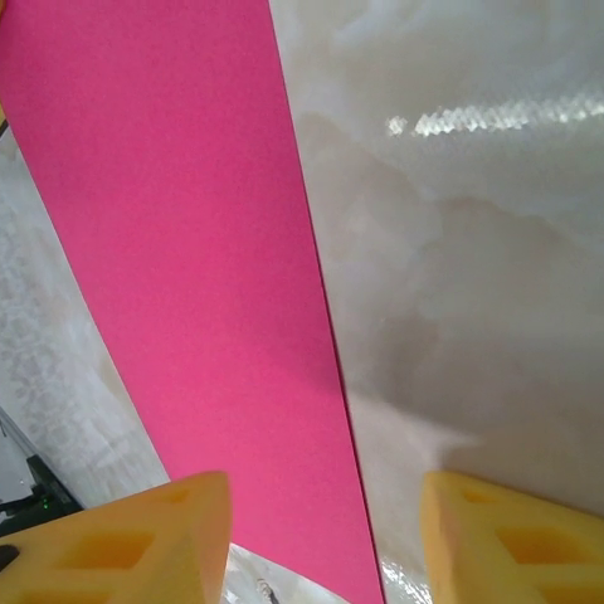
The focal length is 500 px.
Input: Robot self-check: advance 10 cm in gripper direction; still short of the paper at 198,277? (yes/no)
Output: no
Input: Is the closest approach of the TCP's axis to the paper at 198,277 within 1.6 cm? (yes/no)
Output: no
